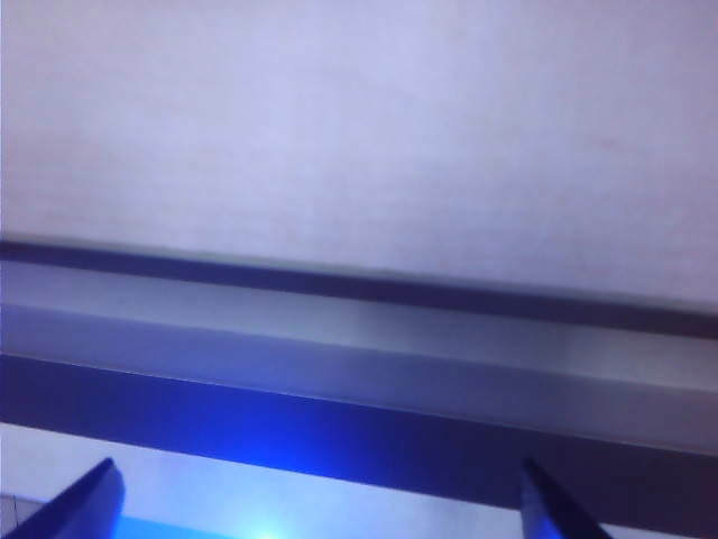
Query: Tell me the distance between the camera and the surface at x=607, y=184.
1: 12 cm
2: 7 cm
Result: 2
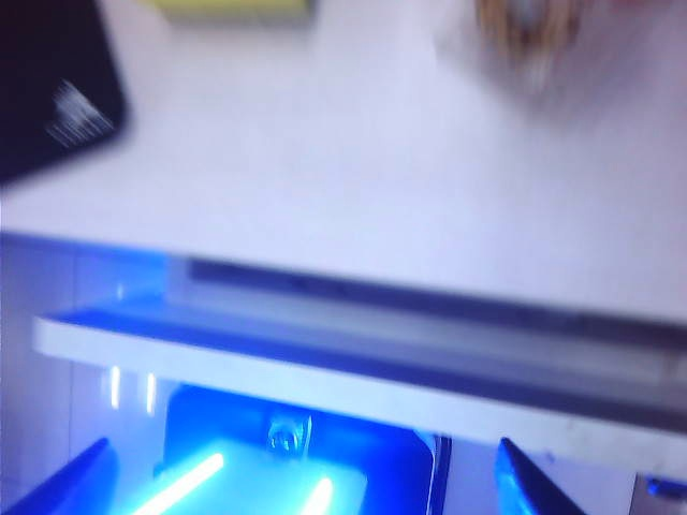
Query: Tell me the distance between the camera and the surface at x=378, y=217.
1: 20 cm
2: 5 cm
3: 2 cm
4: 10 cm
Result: 1
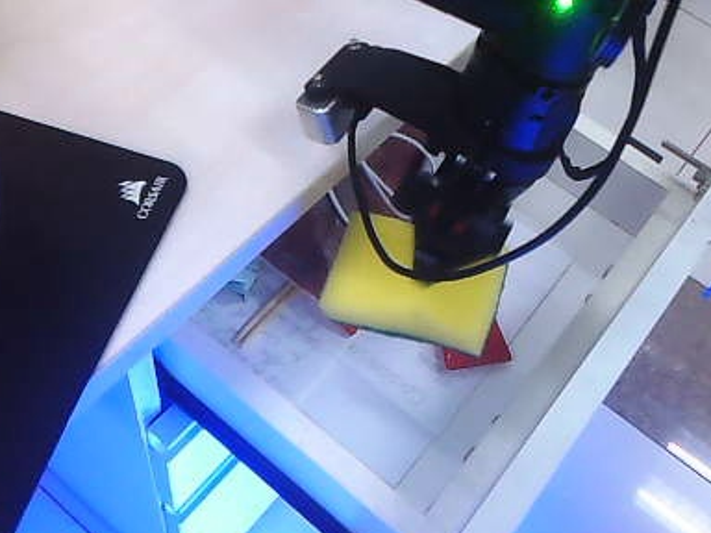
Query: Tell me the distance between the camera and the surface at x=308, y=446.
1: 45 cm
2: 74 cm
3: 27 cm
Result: 1
